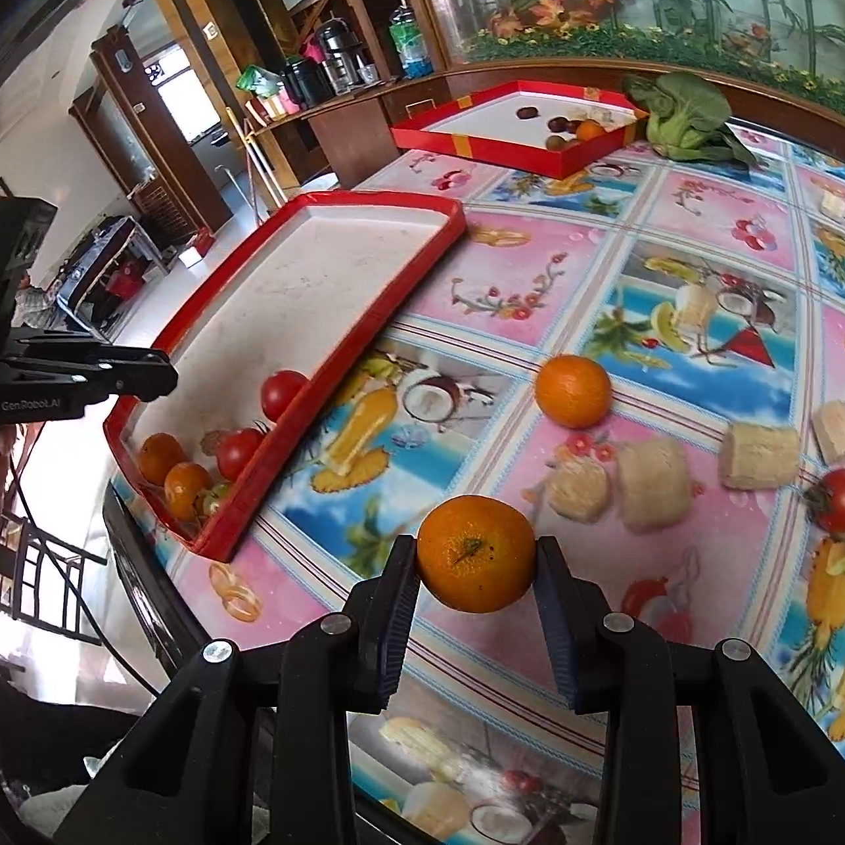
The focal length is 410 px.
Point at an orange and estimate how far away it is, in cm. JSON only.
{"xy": [475, 547], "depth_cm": 10.3}
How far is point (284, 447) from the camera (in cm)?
20.3
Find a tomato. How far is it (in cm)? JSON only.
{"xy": [282, 386], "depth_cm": 21.0}
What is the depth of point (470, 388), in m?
0.214
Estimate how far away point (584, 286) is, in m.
0.234
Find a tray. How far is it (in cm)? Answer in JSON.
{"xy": [479, 125], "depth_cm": 40.7}
